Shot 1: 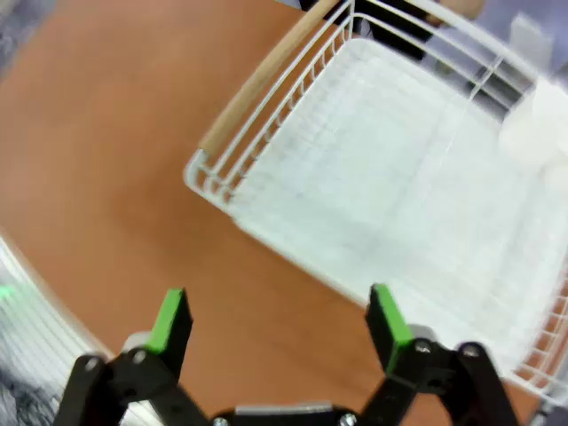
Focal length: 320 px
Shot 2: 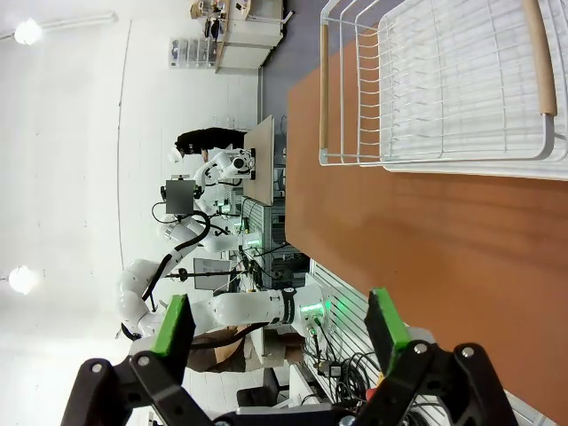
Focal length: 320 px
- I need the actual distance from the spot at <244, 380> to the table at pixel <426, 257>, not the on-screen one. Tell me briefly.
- Approximately 305.2 cm.
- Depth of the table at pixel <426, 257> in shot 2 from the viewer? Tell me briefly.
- About 49.3 cm.
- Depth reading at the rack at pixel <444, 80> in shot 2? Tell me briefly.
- Approximately 42.1 cm.
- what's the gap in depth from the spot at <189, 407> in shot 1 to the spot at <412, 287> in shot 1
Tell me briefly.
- Estimated 27.6 cm.
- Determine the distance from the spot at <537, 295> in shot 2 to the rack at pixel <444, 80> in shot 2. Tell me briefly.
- Looks like 33.5 cm.
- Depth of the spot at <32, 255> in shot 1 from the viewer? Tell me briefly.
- 42.7 cm or so.
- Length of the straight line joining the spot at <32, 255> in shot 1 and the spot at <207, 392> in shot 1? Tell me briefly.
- My estimate is 37.5 cm.
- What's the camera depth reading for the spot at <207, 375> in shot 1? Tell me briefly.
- Somewhere near 36.9 cm.
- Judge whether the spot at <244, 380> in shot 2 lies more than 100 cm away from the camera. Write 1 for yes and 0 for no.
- 1
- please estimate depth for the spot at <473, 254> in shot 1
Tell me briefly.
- Maybe 35.0 cm.
